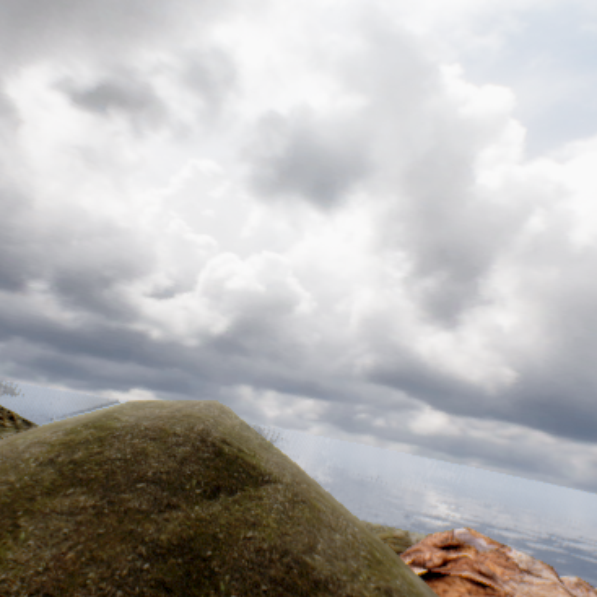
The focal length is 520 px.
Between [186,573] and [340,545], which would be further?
[340,545]

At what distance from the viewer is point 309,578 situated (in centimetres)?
791

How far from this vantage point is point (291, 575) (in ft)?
25.6

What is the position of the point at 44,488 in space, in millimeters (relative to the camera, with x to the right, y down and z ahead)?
(-4226, 3128, 8432)

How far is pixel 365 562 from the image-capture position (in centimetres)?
921

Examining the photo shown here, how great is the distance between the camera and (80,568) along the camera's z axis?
23.3ft

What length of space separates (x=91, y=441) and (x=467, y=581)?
599 inches

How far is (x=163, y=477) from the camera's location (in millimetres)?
8919

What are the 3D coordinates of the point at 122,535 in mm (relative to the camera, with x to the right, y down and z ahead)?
(-2631, 3470, 7677)

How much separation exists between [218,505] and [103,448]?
99.1 inches

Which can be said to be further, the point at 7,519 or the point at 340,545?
the point at 340,545

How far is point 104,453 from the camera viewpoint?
9.43 metres

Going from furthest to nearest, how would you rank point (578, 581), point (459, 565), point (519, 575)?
point (578, 581)
point (519, 575)
point (459, 565)

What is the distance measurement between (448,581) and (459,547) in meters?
9.82

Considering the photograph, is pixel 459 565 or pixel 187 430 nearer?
pixel 187 430

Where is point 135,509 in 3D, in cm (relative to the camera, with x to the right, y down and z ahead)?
(-260, 329, 817)

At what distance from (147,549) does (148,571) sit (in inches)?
14.3

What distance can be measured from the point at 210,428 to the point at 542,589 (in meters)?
19.8

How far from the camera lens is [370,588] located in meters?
8.50

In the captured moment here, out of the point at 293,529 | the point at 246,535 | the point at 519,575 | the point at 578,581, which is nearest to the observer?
the point at 246,535

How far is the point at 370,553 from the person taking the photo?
9550 mm

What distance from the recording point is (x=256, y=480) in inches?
381

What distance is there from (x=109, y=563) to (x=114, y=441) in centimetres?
288
